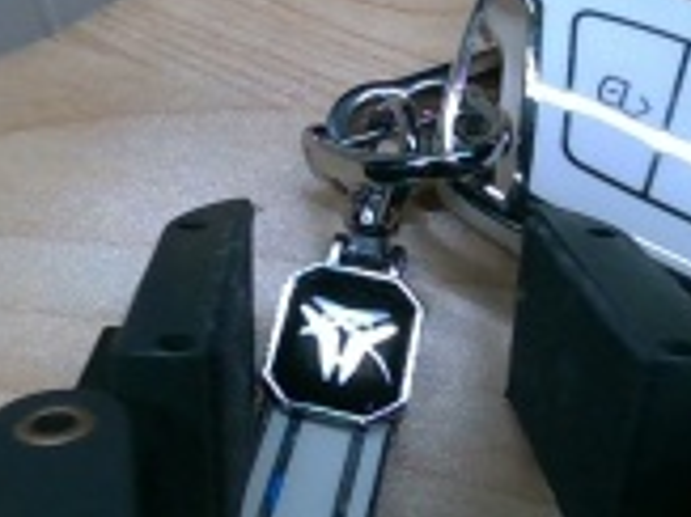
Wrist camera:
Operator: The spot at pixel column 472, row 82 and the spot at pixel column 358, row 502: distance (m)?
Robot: 0.054 m
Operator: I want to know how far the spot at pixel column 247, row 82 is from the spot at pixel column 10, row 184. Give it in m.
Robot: 0.035 m
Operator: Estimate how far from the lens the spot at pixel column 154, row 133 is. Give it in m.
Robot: 0.123 m
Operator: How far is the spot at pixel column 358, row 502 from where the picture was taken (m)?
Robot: 0.098 m
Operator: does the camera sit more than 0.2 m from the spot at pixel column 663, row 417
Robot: no
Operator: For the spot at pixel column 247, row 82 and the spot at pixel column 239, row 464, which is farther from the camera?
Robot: the spot at pixel column 247, row 82
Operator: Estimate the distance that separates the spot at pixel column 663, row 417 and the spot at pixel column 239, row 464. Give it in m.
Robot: 0.035 m
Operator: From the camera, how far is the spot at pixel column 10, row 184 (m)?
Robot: 0.119 m
